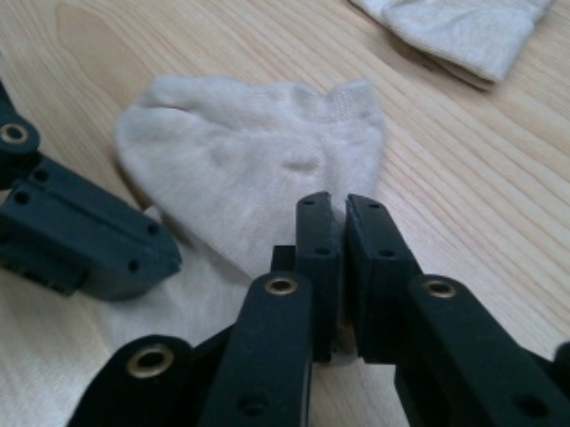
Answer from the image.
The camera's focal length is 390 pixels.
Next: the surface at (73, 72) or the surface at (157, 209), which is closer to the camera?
surface at (157, 209)
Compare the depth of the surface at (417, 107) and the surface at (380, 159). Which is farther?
surface at (417, 107)
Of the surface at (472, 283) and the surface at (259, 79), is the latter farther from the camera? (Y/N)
Y
